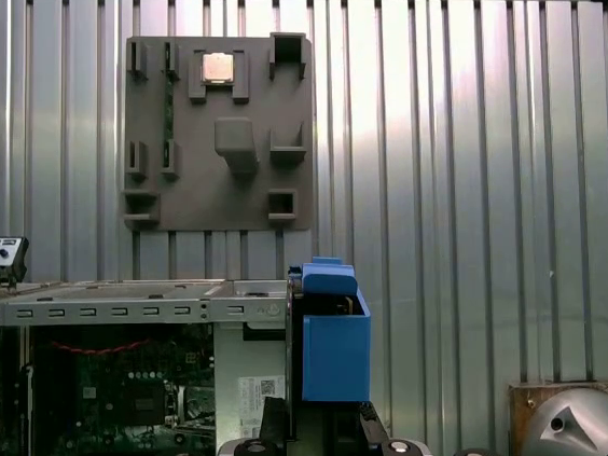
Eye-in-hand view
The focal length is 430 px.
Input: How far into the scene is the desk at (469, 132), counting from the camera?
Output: 49.8 cm
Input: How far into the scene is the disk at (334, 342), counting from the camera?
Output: 12.5 cm
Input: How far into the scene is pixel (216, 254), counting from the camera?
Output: 47.1 cm
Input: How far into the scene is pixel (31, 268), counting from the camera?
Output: 45.7 cm
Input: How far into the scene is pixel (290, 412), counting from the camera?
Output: 13.4 cm
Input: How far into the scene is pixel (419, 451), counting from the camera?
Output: 11.1 cm
